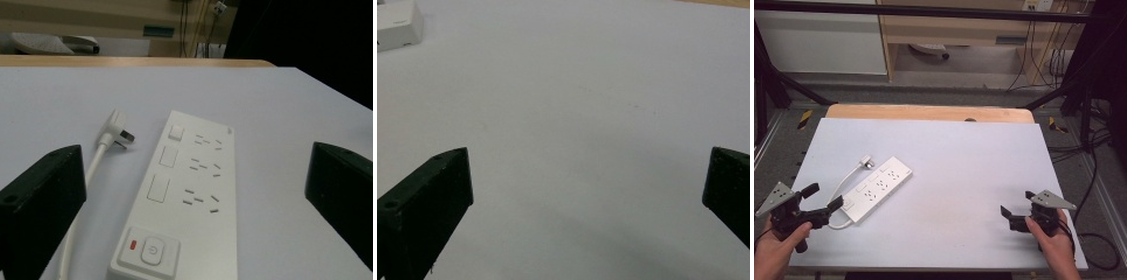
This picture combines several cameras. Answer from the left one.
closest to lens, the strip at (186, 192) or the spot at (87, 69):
the strip at (186, 192)
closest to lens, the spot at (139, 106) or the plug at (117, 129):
the plug at (117, 129)
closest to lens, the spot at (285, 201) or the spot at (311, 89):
the spot at (285, 201)
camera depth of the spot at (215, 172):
25.3 centimetres
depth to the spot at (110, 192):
23.0 centimetres
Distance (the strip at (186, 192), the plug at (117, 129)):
9.7 centimetres
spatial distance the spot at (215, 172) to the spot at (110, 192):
10.3 centimetres
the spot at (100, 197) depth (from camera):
22.3 centimetres
